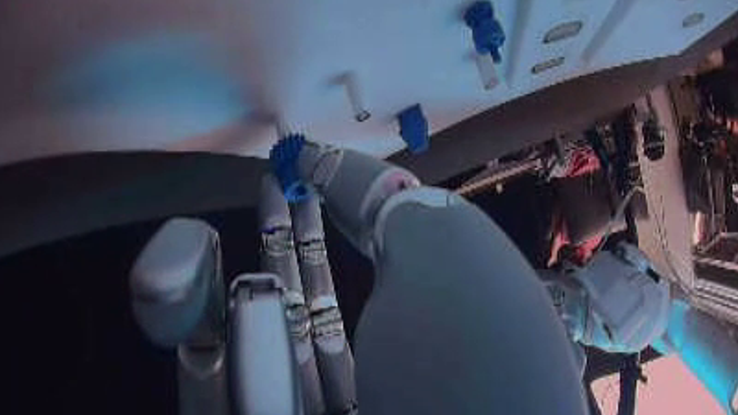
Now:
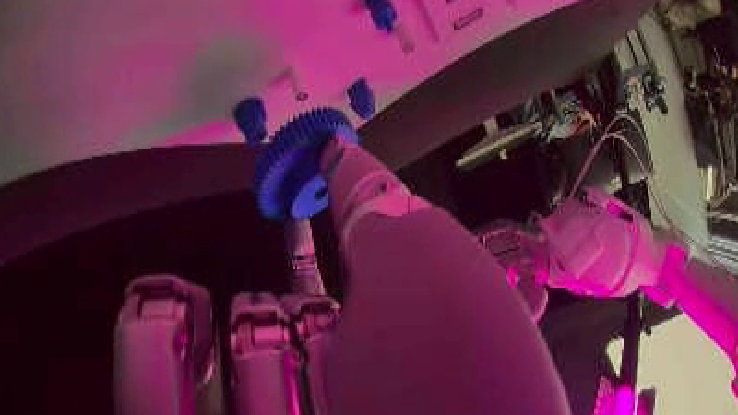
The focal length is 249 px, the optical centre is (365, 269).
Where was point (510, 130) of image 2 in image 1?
[509, 165]
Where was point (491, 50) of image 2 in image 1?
[540, 96]
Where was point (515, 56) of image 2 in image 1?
[556, 103]
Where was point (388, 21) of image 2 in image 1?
[493, 47]
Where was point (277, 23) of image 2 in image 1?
[368, 4]
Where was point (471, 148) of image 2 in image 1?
[470, 180]
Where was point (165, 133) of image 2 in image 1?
[166, 133]
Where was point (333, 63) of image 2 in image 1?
[401, 81]
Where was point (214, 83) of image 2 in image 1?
[252, 71]
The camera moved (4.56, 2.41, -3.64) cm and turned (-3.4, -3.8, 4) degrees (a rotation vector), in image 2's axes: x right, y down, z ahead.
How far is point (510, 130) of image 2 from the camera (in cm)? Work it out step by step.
Match in image 1: (509, 165)
Lens distortion: too large to triangulate
Depth ≈ 121.2 cm
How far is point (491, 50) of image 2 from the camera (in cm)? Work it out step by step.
Match in image 1: (540, 96)
Lens distortion: too large to triangulate
Depth ≈ 21.2 cm
